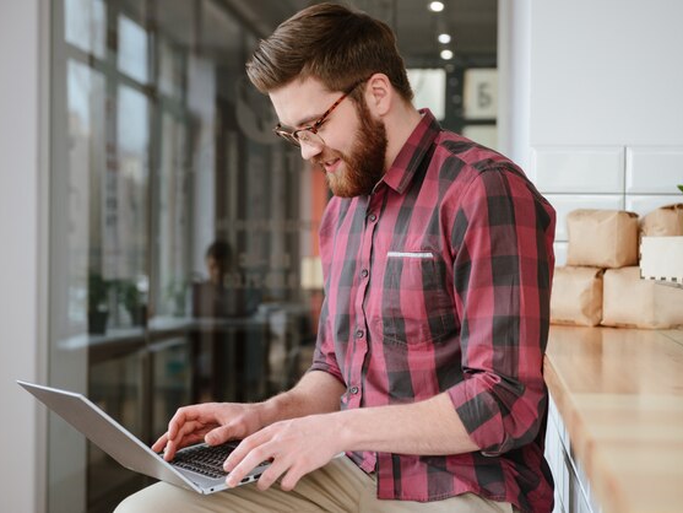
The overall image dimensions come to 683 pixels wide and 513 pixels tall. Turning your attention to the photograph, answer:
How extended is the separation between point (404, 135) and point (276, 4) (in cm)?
175

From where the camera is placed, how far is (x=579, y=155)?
2368 millimetres

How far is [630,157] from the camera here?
235 centimetres

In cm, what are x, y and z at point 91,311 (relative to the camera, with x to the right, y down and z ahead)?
(-98, 21, 317)

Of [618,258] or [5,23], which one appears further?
[5,23]

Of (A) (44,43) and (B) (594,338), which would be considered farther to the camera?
(A) (44,43)

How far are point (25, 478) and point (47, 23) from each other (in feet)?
5.52

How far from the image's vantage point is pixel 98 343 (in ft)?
10.4

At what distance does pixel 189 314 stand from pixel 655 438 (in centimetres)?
249

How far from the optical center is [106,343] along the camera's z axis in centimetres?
318

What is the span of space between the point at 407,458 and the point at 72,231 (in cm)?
224

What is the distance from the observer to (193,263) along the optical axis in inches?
124

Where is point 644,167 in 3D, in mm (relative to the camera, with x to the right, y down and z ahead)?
(885, -260, 2338)

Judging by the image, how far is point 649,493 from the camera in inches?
25.4

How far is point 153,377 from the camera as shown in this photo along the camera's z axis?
318cm

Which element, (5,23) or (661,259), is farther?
(5,23)

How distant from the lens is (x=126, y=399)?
3.19m

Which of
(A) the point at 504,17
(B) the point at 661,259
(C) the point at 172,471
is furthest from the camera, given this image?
(A) the point at 504,17

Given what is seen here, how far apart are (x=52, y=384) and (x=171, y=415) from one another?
1.52ft

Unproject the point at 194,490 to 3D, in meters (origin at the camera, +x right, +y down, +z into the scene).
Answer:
(-0.21, 0.33, 1.15)

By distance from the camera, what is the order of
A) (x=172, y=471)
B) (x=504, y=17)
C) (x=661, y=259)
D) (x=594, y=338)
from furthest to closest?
(x=504, y=17) → (x=594, y=338) → (x=661, y=259) → (x=172, y=471)

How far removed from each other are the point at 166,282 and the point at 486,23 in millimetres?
1551

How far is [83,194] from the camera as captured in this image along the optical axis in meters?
3.14
